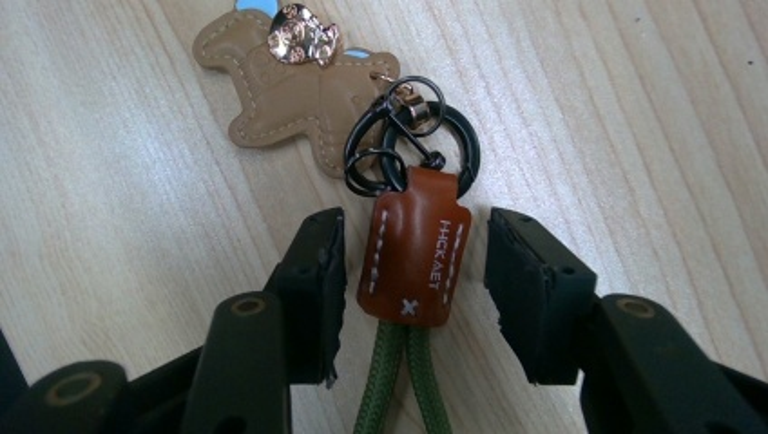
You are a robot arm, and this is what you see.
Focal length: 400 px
Teleop here, how wide is the leather charm at pixel (419, 225) so I can set the jaws? Tell me briefly. Just about 0.024 meters.
What would a ruler say the leather charm at pixel (419, 225) is, lengthwise? Tell me briefly. Around 0.039 meters, longest side.
I'd like the distance from the camera to the leather charm at pixel (419, 225). Answer in a sentence. I'd estimate 0.098 meters.
